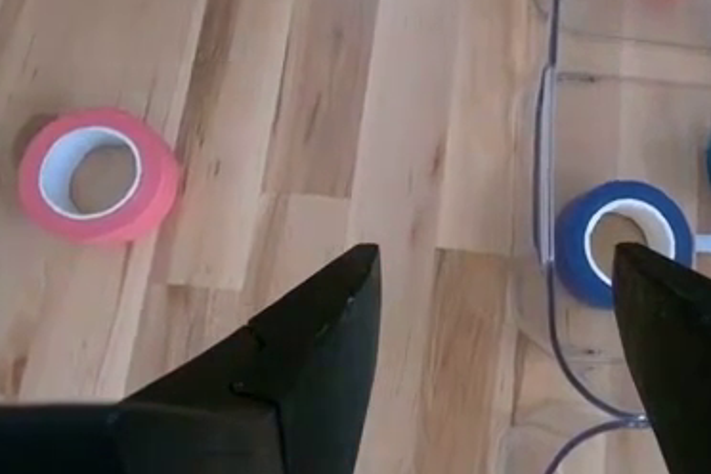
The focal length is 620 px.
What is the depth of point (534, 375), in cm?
29.9
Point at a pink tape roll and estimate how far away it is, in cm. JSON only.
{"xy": [98, 129], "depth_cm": 27.9}
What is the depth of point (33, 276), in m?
0.285
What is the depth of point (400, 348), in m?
0.296
